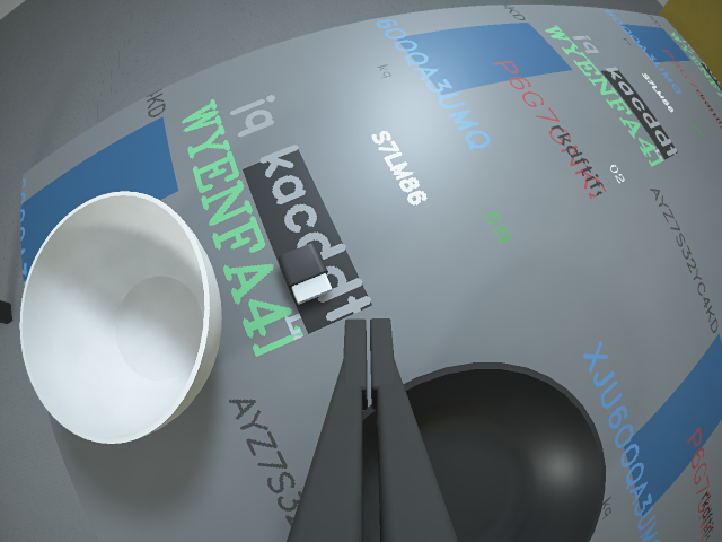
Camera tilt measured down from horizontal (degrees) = 75
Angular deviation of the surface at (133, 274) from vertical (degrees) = 41
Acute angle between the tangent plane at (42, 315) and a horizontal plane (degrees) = 81
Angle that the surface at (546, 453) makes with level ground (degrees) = 43
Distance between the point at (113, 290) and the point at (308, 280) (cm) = 11.9
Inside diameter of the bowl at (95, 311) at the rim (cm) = 10.8
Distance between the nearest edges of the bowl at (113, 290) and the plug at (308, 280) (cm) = 3.7
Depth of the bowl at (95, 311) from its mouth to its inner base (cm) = 5.8
